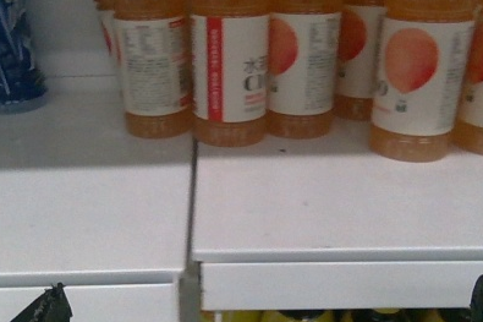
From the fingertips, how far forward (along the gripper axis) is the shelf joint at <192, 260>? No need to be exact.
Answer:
6 in in the pointing direction.
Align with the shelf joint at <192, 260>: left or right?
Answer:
The shelf joint at <192, 260>? left.
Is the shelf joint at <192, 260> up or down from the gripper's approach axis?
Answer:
It's down.
